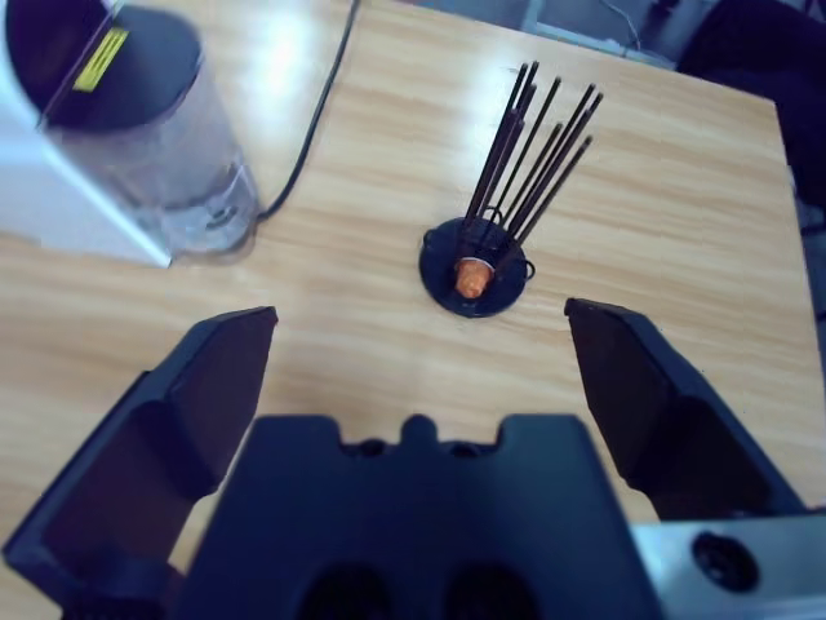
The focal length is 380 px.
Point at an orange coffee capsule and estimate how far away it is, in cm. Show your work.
Location: (474, 271)
Endpoints: (463, 295), (480, 260)
Span in pixels = √((480 − 463)² + (295 − 260)²) = 39 px
Real span ≈ 3.5 cm
Distance = focal length × real span / span in pixels = 380 × 3.5 / 39 = 34.1 cm
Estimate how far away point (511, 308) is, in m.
0.386
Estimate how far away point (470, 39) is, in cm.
48.9
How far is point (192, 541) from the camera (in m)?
0.275
